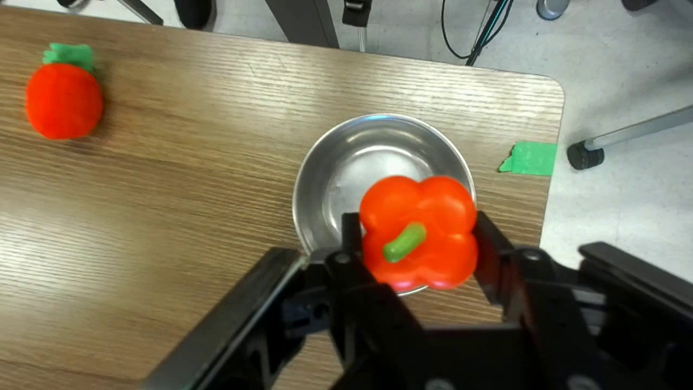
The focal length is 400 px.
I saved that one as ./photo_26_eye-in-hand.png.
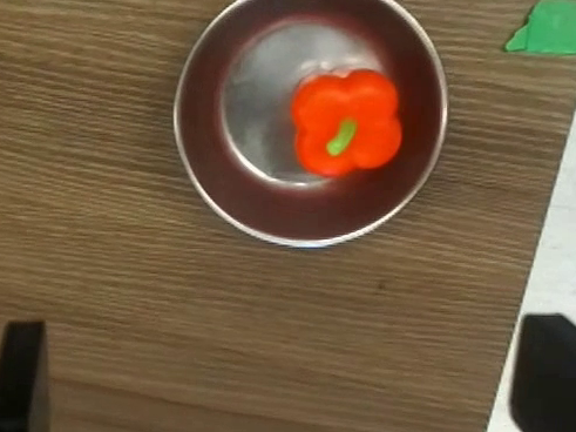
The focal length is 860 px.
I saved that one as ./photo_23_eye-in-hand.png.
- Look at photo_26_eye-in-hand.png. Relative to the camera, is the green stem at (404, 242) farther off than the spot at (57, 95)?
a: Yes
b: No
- b: No
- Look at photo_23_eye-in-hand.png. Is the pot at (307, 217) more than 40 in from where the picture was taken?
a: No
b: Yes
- a: No
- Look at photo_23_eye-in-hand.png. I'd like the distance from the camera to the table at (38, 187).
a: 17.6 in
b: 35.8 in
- a: 17.6 in
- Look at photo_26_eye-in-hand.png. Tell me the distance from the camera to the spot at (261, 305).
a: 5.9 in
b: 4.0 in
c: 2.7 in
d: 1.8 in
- b: 4.0 in
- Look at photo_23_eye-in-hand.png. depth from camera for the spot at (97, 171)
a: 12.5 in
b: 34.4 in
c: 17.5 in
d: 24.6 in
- c: 17.5 in
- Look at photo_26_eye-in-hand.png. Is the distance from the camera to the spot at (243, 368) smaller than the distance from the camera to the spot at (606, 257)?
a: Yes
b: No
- a: Yes
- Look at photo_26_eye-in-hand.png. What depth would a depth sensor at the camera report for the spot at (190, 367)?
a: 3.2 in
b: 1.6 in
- a: 3.2 in
